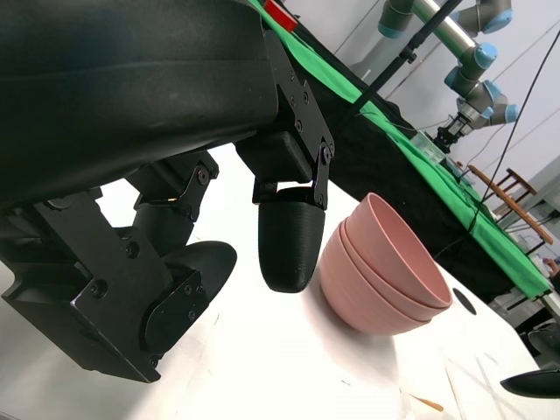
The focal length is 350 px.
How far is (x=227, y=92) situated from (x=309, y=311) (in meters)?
0.252

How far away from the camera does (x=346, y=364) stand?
11.05 inches

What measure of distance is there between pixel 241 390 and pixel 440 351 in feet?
1.029

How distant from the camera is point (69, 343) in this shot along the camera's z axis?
0.088 m

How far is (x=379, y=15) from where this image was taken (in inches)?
76.47

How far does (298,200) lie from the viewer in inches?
5.46

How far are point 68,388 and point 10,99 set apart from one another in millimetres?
141

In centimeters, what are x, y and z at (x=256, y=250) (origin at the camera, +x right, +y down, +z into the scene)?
(-2.5, 3.7, 31.4)

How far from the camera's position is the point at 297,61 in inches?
36.00

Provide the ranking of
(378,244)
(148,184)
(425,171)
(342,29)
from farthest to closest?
(342,29) > (425,171) > (378,244) > (148,184)

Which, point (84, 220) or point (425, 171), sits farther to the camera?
point (425, 171)

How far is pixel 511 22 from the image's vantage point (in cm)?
185.7

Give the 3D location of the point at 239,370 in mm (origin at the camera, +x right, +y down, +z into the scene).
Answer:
(-27, 97, 208)

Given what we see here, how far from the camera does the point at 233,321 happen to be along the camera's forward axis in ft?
0.765

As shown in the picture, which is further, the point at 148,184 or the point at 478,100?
the point at 478,100

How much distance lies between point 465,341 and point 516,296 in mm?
749

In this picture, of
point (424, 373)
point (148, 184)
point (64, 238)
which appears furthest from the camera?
point (424, 373)

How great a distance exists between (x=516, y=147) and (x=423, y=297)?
2300mm

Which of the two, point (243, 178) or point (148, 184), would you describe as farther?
point (243, 178)

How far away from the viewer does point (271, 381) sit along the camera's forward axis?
21.9cm

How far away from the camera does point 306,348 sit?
0.263 meters

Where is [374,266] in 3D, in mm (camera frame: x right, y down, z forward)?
(71, 45, 278)

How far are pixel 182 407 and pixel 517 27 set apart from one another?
7.882 ft
